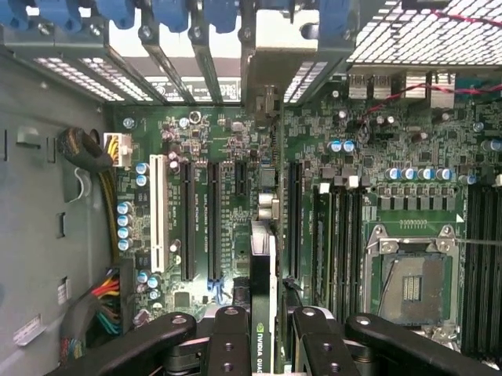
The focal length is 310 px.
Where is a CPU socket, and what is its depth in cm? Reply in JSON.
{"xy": [412, 285], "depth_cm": 24.4}
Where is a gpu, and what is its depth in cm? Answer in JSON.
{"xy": [263, 301], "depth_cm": 13.0}
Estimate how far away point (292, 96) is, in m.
0.207
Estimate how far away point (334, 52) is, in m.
0.131
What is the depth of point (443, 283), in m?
0.245
